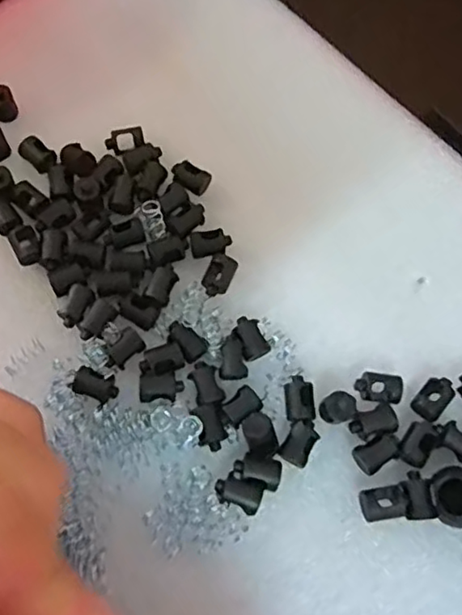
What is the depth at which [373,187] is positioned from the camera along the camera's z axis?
244 millimetres

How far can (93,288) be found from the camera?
0.697 ft

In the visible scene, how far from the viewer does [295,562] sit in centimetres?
20.1

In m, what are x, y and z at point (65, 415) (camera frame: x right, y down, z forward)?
(-0.054, 0.035, 0.199)

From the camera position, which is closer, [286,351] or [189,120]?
[286,351]

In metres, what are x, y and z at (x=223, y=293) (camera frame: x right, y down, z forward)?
(-0.003, -0.005, 0.221)

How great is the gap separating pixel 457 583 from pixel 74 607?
0.134m

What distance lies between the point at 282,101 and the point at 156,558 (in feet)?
0.590

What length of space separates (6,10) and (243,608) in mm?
247

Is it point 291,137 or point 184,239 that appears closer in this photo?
point 184,239

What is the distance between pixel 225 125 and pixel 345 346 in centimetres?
10.0

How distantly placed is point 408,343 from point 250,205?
7.7cm

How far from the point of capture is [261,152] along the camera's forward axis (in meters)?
0.246

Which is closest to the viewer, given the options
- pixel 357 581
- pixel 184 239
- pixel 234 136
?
pixel 357 581

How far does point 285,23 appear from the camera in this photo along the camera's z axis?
26.3cm

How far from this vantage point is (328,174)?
9.66 inches

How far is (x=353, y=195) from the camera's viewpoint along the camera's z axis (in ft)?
0.798

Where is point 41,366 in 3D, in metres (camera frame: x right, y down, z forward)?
(-0.065, 0.020, 0.207)

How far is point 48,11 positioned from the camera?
0.826ft

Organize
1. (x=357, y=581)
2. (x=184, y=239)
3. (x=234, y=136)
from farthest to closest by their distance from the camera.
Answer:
1. (x=234, y=136)
2. (x=184, y=239)
3. (x=357, y=581)

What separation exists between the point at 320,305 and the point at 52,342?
0.098 m

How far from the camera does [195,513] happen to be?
19.7 cm
